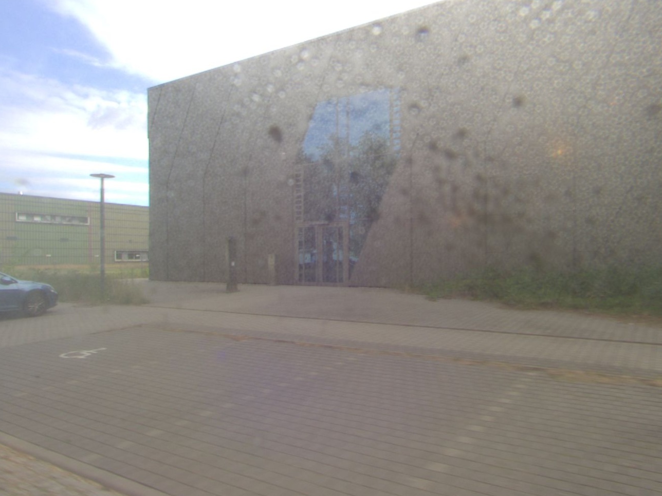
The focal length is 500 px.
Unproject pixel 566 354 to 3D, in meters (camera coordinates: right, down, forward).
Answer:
(3.55, 1.54, 7.57)

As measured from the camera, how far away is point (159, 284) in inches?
936

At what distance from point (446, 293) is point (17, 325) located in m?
11.4

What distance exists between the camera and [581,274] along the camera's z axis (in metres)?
14.0

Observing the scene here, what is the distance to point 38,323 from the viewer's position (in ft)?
39.2

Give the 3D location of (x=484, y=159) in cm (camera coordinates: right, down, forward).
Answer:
(519, -285, 1710)

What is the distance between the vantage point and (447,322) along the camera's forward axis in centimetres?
1079

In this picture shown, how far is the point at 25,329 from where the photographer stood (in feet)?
35.7

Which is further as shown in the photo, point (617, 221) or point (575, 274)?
point (617, 221)

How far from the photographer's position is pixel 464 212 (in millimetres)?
17492

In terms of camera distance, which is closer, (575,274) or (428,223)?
(575,274)

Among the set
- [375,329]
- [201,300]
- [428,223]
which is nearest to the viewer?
[375,329]

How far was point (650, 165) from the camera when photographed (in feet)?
47.4

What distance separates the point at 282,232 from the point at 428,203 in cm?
681

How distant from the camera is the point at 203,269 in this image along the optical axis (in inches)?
973

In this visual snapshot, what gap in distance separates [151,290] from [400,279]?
398 inches

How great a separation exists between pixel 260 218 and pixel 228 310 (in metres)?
9.59

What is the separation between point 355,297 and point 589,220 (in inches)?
295

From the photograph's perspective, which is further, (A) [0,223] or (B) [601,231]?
(A) [0,223]

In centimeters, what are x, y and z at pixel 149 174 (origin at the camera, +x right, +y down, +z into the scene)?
(-959, -372, 2687)

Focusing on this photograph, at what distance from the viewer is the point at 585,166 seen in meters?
15.4

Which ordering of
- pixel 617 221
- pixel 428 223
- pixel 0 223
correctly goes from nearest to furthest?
pixel 617 221
pixel 428 223
pixel 0 223

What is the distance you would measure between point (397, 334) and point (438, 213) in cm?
928
